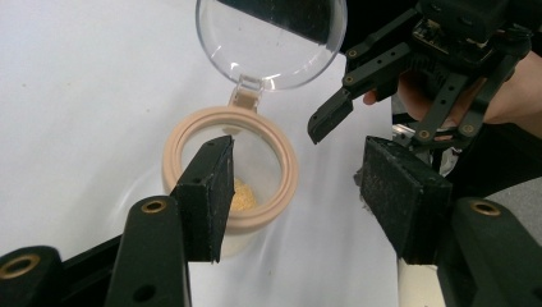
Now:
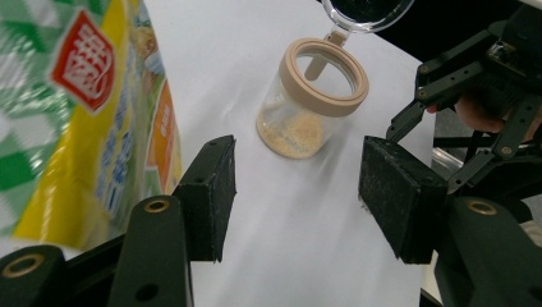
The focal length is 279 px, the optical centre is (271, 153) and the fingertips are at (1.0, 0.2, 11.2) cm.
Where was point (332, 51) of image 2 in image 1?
[243, 121]
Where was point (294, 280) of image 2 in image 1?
out of view
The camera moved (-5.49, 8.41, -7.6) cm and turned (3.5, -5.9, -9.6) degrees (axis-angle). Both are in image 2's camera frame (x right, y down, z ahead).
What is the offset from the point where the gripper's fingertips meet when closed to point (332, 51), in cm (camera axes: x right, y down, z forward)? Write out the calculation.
Same point in image 1: (243, 121)
Lens distortion: small
Corrected for the turn = (243, 121) rotated by (-3.5, 5.9, 9.6) degrees = (276, 136)
Shift in y = 136 - 51 = 85 px
Pixels from centre = 136 - 153 = -17 px
Depth = (focal length * move down - pixels from centre * move ahead) / shift = (279 * 8.41 - (-17) * (-7.6)) / 85 = (2346.39 - 129.2) / 85 = 2217.19 / 85 = 26.1 cm
Right of the camera = (x - centre x) * depth / focal length = (332 - 271) * 26.1 / 279 = 5.7 cm
Down from the camera = (y - centre y) * depth / focal length = (51 - 153) * 26.1 / 279 = -9.5 cm
From the fingertips = (right, down, depth) - fingertips = (5.7, -9.5, 26.1) - (1.0, 0.2, 11.2) = (4.7, -9.7, 14.9) cm
Would closing now pinch that exact spot? no
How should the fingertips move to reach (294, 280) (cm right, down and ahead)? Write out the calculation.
Same point in image 1: out of view, so can't triangulate
Depth: about 23.4 cm
Right of the camera = (x - centre x) * depth / focal length = (294 - 271) * 23.4 / 279 = 1.9 cm
Down from the camera = (y - centre y) * depth / focal length = (280 - 153) * 23.4 / 279 = 10.7 cm
From the fingertips = (right, down, depth) - fingertips = (1.9, 10.7, 23.4) - (1.0, 0.2, 11.2) = (0.9, 10.5, 12.2) cm
Would closing now pinch that exact spot? no
